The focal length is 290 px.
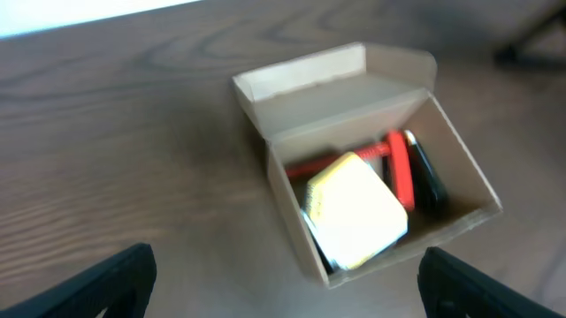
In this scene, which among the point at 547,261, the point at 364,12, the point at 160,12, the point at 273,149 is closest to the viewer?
the point at 273,149

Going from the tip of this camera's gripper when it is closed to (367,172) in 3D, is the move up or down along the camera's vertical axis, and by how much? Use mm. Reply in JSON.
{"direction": "up", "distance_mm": 21}

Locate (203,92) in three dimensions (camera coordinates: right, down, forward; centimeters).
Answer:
(-11.5, -9.5, 40.3)

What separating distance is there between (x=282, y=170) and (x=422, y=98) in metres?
0.180

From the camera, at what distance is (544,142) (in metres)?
0.434

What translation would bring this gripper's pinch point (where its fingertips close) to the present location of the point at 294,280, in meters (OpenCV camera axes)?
(0.012, 0.105, 0.232)

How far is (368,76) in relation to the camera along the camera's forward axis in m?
0.409

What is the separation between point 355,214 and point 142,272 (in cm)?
20.0

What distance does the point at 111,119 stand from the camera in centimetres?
37.4

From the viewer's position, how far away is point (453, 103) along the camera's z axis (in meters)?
0.442

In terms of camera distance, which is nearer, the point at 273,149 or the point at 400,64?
the point at 273,149

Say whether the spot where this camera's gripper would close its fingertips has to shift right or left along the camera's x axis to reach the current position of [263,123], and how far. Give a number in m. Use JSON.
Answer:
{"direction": "left", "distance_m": 0.023}

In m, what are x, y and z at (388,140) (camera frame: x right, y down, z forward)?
(0.135, -0.026, 0.376)

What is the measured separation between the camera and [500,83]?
46.8 cm

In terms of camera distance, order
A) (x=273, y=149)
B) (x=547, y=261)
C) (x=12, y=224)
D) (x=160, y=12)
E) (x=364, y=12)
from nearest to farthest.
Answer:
(x=273, y=149)
(x=12, y=224)
(x=547, y=261)
(x=160, y=12)
(x=364, y=12)

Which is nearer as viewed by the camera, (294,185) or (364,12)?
(294,185)

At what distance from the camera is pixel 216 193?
0.353 metres

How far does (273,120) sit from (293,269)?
173 mm

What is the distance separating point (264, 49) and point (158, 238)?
305 mm

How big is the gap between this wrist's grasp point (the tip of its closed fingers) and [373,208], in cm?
18.6

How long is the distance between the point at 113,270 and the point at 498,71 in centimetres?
59.5

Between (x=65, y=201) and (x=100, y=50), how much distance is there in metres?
0.221

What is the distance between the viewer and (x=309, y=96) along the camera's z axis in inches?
14.82

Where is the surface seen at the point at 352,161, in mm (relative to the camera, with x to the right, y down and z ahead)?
(66, 2, 282)

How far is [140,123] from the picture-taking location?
376 mm

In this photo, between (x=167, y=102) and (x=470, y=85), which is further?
(x=470, y=85)

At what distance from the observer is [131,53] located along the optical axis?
41.4 cm
